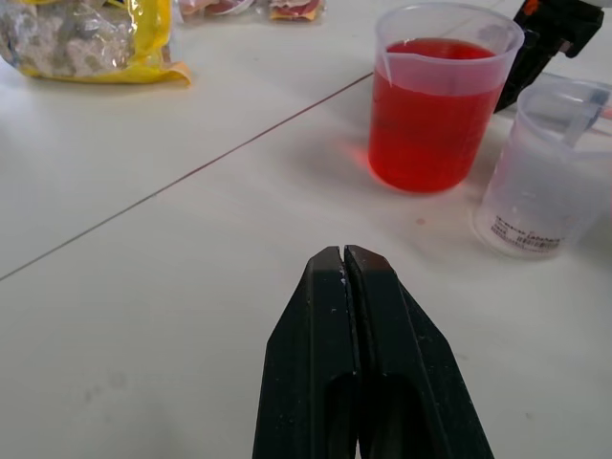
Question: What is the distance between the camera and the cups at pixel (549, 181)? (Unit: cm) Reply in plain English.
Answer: Measured from the camera, the cups at pixel (549, 181) is 20.8 cm away.

